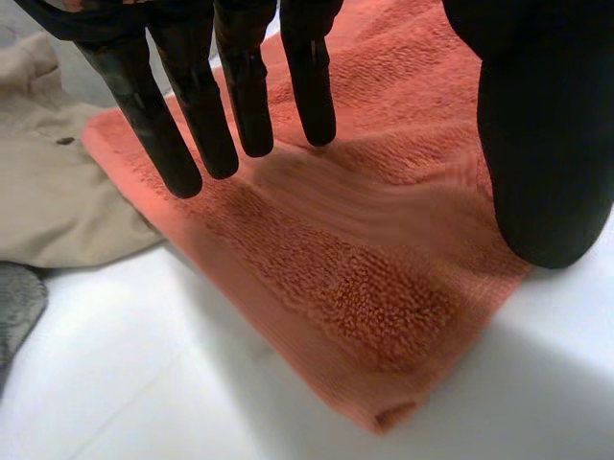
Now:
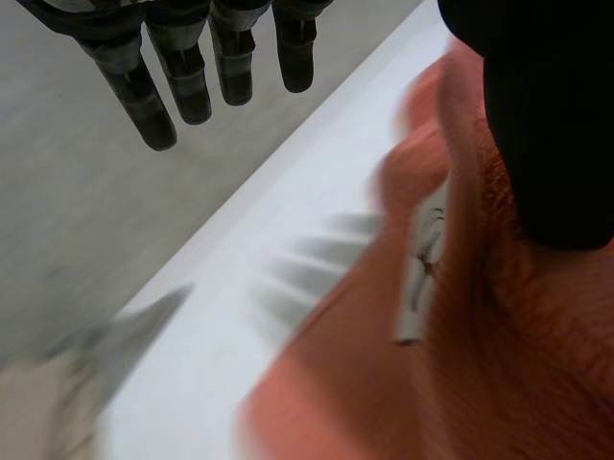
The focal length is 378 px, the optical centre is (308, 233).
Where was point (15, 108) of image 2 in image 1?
out of view
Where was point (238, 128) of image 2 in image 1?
out of view
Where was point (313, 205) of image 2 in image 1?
out of view
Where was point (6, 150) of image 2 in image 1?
out of view
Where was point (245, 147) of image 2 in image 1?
out of view
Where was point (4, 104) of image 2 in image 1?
out of view
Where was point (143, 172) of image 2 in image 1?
out of view
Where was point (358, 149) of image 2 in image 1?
out of view
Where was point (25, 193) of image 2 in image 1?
out of view
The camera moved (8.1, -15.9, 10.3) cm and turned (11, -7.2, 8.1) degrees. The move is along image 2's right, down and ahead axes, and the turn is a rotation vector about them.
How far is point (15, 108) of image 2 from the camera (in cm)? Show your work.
Match in image 1: out of view, so can't triangulate
Estimated depth ≈ 47.4 cm
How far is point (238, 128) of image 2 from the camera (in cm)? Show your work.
Match in image 1: out of view, so can't triangulate
Estimated depth ≈ 60.8 cm
